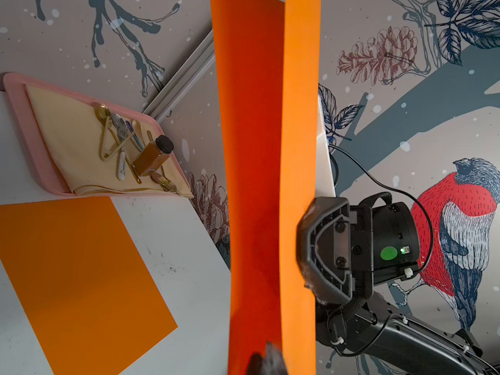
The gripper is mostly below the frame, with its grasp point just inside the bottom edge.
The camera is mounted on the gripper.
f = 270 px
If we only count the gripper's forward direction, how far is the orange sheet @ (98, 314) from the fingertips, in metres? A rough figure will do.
0.25
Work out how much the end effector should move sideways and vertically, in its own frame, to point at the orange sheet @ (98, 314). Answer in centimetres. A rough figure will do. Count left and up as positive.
[26, -25]
